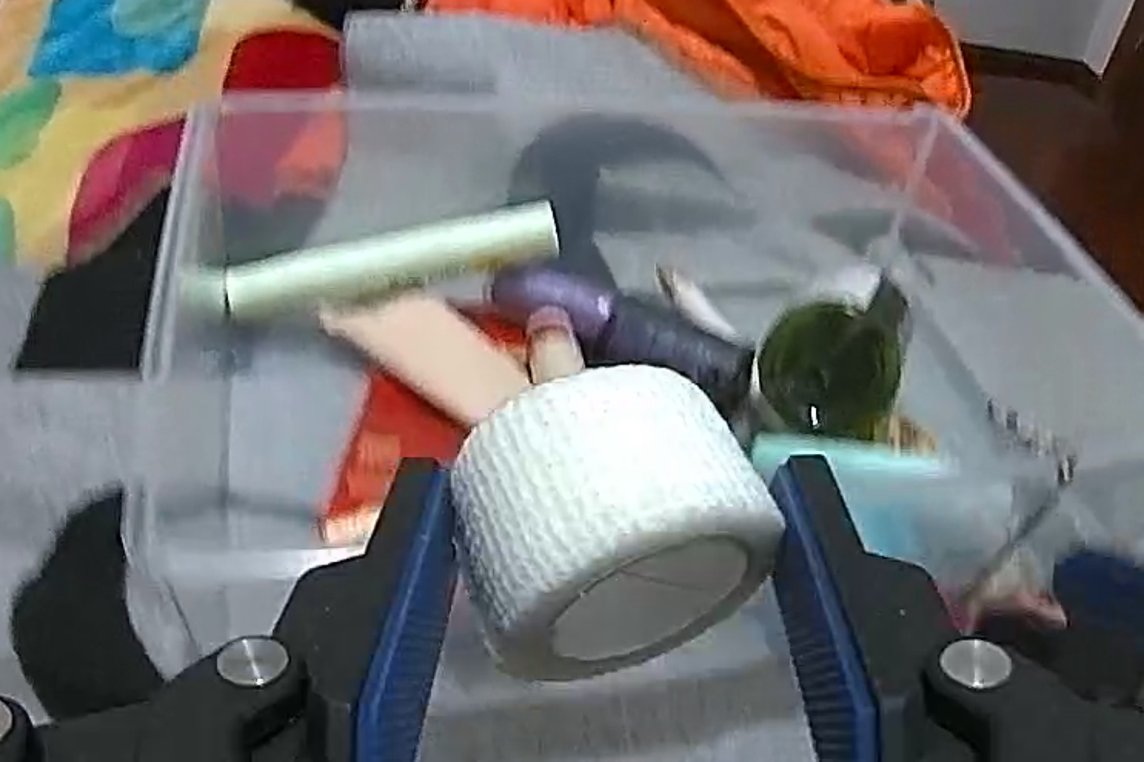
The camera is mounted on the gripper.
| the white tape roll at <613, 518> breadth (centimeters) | 3.6 |
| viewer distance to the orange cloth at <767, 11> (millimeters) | 548 |
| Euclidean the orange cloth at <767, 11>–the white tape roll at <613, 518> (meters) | 0.488 |
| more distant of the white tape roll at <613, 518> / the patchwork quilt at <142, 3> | patchwork quilt |
